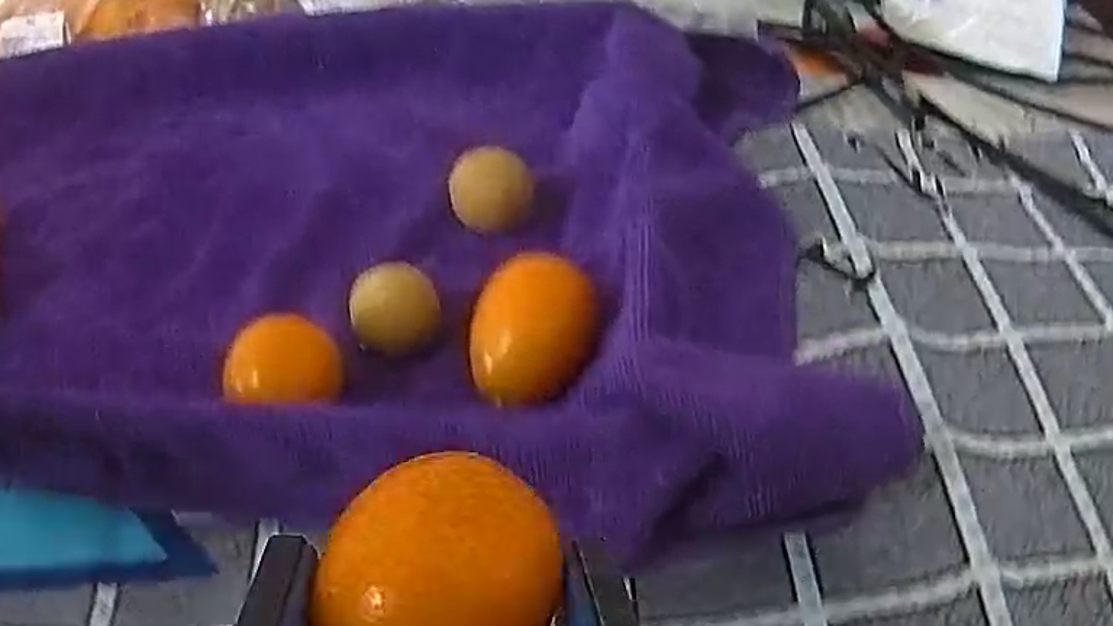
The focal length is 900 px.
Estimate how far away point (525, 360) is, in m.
0.219
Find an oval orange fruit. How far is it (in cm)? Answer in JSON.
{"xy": [439, 576], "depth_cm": 10.3}
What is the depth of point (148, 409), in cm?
20.5
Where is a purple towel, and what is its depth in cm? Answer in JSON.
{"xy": [183, 183], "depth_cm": 32.8}
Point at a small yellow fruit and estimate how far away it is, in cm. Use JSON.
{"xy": [392, 307], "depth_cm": 24.0}
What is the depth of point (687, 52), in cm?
30.5
